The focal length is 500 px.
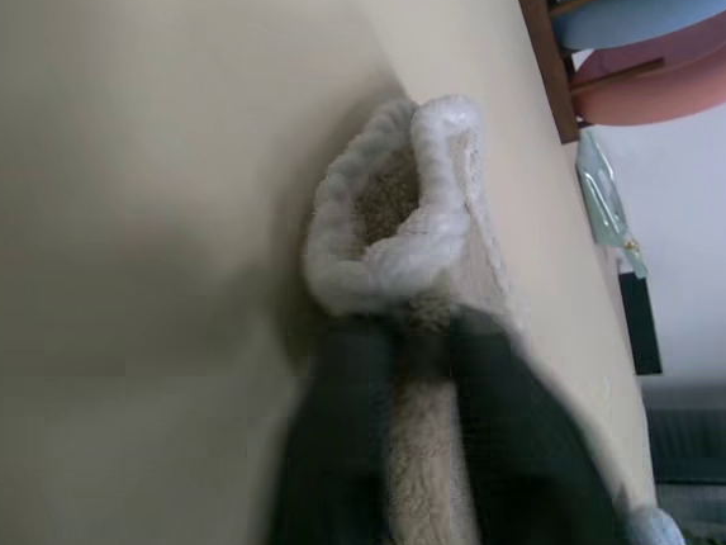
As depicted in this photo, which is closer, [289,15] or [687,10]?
[289,15]

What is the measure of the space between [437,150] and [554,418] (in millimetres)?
72

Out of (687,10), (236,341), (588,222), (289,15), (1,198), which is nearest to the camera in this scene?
(1,198)

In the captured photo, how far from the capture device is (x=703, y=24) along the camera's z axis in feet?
1.48

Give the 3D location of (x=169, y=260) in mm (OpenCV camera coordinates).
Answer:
(-30, -2, 77)

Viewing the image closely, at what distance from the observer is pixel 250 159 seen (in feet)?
0.30

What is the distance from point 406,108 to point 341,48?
2.3 cm

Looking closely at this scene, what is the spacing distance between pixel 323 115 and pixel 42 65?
0.06 m

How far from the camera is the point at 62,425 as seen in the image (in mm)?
64

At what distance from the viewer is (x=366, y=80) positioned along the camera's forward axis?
0.14 metres

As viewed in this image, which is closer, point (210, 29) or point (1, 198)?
point (1, 198)

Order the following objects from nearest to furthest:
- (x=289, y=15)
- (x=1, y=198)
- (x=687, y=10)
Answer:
(x=1, y=198) < (x=289, y=15) < (x=687, y=10)

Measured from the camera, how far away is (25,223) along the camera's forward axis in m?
0.06

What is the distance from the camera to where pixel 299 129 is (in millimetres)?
108

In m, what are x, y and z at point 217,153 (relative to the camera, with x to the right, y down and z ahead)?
(-0.025, -0.021, 0.087)

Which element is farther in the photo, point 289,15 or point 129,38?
point 289,15

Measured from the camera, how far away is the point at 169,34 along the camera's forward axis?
0.08 m

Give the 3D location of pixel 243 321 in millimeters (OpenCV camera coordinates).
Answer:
(-20, 8, 84)

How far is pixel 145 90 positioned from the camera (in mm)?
79

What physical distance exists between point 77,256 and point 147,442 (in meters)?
0.03

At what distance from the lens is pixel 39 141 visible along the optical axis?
6.6cm

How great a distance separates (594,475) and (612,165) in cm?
82.1

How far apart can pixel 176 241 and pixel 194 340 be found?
1.6cm
